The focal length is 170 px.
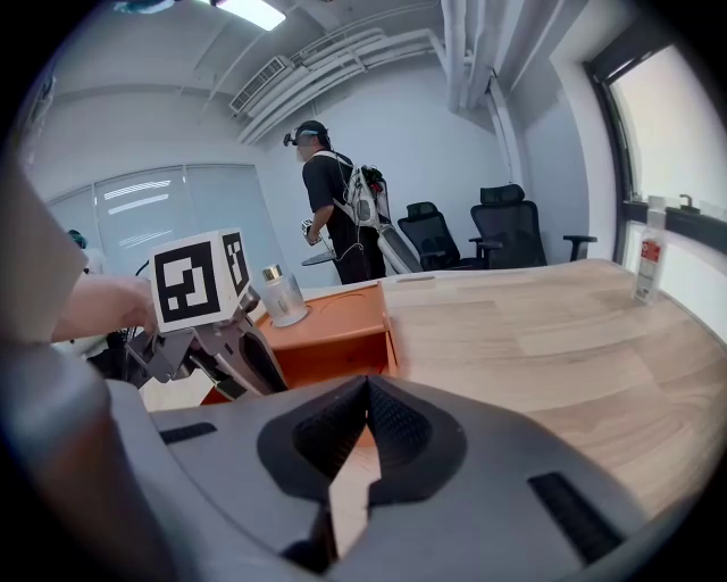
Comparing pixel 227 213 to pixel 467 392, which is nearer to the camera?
pixel 467 392

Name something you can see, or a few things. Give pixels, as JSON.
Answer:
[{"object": "standing person", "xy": [337, 210]}]

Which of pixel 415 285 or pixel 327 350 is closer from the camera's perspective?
pixel 327 350

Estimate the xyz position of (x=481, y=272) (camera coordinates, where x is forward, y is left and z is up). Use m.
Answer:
(0.437, -0.329, 0.054)

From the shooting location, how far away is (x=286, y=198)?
215.7 cm

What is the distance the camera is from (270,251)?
2.325 m

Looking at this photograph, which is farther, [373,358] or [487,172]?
[487,172]

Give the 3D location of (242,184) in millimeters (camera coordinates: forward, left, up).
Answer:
(1844, 1717, 1474)

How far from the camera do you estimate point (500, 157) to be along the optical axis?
1.195 m

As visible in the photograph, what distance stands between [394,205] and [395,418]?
6.792ft

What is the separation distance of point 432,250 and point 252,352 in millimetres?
1567

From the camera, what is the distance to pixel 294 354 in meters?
0.236

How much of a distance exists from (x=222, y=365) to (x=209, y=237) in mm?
100

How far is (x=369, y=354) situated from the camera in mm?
247

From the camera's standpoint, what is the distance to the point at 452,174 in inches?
57.72

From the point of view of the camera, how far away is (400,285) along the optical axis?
497mm

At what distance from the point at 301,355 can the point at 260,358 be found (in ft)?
0.242

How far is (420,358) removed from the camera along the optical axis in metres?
0.227
